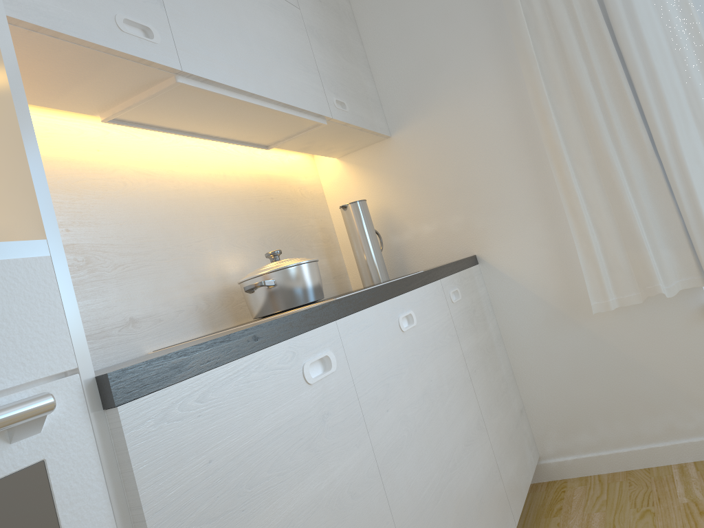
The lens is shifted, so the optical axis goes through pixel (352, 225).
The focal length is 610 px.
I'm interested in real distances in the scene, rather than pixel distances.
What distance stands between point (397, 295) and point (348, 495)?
610 millimetres

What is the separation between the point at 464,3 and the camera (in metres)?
2.54

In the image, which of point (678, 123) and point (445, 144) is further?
point (445, 144)

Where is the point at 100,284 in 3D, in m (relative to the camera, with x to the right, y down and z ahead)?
(-0.62, 0.15, 1.50)

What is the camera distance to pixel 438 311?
188 centimetres

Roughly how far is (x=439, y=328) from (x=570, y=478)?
1076mm

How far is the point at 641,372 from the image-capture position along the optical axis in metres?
2.30

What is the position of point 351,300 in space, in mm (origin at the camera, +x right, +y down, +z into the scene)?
(-1, 166, 1354)

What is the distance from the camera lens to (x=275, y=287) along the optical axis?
1.81 m

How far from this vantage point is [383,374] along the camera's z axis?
139 centimetres

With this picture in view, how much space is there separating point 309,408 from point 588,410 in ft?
5.57

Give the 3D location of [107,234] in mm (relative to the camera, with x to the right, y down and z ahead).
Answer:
(-631, 22, 1570)

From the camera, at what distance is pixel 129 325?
1542 millimetres

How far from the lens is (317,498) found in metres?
1.01

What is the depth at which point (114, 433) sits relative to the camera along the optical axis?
71 centimetres

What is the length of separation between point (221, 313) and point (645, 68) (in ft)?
5.61

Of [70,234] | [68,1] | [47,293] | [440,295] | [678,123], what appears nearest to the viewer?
[47,293]

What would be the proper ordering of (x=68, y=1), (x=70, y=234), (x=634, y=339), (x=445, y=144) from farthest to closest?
(x=445, y=144)
(x=634, y=339)
(x=70, y=234)
(x=68, y=1)

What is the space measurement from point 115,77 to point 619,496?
210 centimetres

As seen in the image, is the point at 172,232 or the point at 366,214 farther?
the point at 366,214

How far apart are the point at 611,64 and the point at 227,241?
1.53 metres

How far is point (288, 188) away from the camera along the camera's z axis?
99.3 inches

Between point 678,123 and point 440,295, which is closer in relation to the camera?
point 440,295
